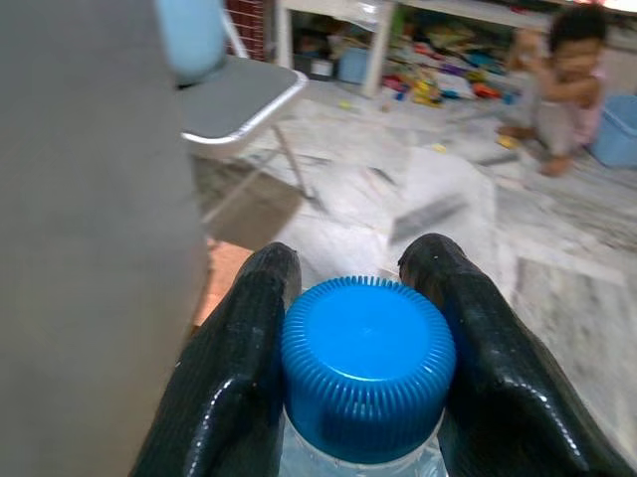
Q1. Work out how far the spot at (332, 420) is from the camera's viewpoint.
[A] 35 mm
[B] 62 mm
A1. [B]

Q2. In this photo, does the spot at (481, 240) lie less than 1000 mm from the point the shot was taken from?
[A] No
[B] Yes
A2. [A]

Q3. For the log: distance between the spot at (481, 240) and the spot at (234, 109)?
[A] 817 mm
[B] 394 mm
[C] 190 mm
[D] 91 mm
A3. [A]

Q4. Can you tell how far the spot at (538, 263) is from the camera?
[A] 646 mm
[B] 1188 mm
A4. [B]

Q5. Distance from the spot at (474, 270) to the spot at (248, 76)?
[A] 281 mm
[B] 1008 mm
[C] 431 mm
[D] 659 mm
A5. [B]

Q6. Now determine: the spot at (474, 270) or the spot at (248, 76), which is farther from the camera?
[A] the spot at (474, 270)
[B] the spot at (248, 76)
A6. [B]

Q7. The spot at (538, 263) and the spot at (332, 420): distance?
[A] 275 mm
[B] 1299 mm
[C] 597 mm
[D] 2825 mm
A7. [B]

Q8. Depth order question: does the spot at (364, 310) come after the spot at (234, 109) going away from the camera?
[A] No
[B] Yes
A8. [A]

